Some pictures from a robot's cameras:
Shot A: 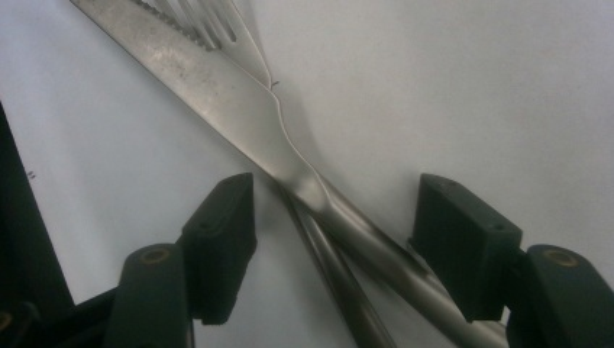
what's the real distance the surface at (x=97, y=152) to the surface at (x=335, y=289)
Approx. 3.9 in.
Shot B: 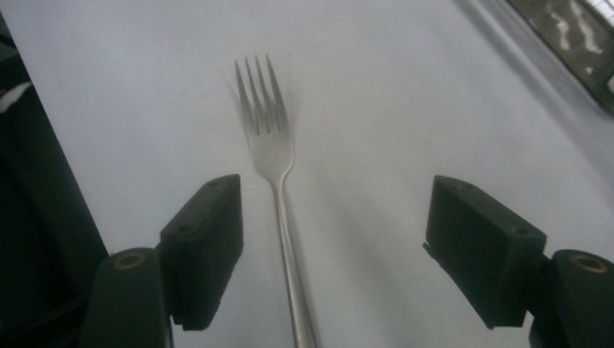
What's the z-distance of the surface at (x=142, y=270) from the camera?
Approx. 2.5 in.
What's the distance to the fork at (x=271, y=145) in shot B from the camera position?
Approx. 6.9 in.
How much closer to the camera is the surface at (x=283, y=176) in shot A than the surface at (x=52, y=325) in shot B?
3.3 in.
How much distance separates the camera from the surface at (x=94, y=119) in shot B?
Approx. 7.3 in.
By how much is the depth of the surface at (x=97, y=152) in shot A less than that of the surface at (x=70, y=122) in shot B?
2.7 in.
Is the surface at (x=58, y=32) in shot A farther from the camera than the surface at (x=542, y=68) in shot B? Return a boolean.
False
